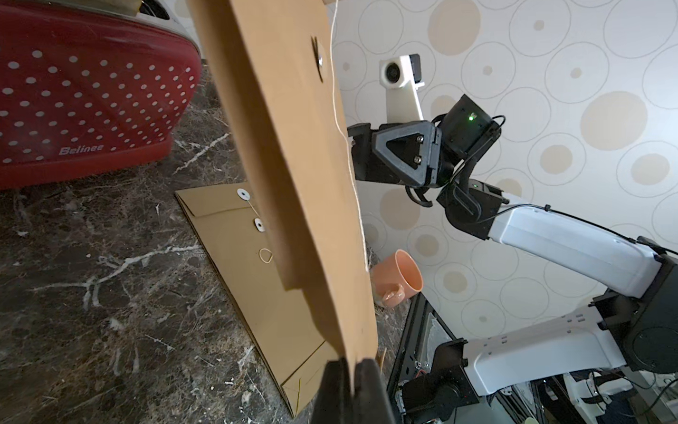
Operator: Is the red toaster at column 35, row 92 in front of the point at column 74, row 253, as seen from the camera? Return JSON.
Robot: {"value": true}
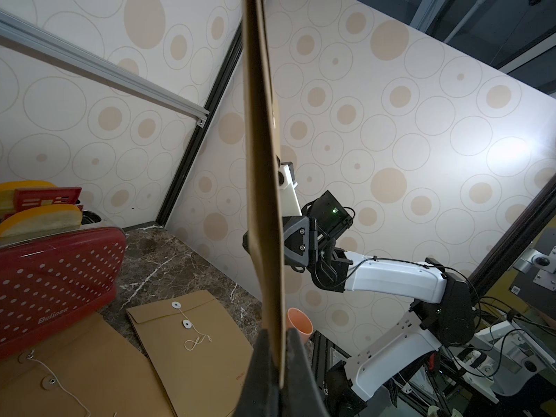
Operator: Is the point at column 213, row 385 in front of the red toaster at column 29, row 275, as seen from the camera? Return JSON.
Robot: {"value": false}
